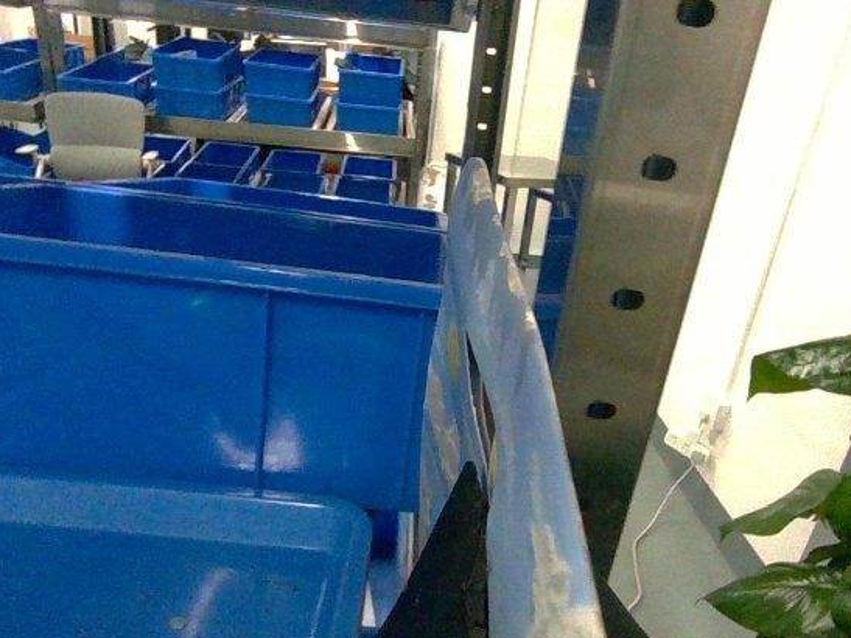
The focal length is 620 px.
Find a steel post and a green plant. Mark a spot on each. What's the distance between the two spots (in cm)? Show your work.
Steel post: at (671, 184), depth ≈ 21.6 cm
Green plant: at (842, 542), depth ≈ 92.1 cm
Offset across the image ≈ 64.2 cm
Depth offset = 92.1 - 21.6 = 70.5 cm
Total distance = sqrt(offset across the image^2 + depth offset^2) = sqrt(64.2^2 + 70.5^2) = 95.4 cm
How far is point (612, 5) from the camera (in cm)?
20.3
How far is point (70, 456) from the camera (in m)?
0.41
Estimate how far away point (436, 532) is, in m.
0.08
